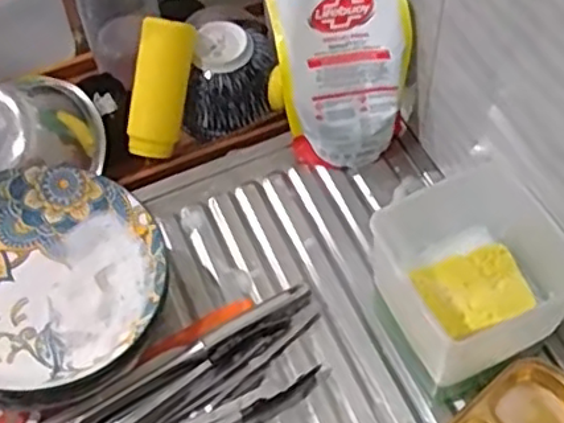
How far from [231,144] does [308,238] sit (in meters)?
0.158

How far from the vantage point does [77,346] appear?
0.662 m

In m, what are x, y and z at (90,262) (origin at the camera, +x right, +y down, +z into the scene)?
(-0.179, 0.047, 0.708)

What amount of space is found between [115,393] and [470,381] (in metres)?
0.316

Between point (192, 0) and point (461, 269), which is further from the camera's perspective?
point (192, 0)

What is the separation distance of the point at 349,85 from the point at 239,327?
26.7 centimetres

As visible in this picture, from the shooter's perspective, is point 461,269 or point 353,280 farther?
point 353,280

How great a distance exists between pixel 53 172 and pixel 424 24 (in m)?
0.389

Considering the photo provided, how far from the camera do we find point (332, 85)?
0.763 meters

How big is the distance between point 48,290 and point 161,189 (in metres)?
0.183

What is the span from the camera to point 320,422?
0.688 m

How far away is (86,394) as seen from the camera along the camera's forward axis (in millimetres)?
679

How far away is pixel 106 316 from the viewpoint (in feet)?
2.222

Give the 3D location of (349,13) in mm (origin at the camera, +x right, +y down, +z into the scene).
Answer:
(69, -202, 752)

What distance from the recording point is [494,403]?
659 millimetres

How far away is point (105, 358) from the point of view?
0.643 meters

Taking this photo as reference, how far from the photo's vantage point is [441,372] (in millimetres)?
626

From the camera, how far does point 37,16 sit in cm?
99.7

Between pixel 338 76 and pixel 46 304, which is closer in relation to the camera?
pixel 46 304

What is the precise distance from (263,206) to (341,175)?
3.79 inches

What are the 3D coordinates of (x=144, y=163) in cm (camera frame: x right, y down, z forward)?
(-15.9, -5.7, 86.7)

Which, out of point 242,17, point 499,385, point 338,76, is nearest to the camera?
point 499,385

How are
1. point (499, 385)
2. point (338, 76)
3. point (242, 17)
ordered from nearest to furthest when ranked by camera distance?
point (499, 385) → point (338, 76) → point (242, 17)
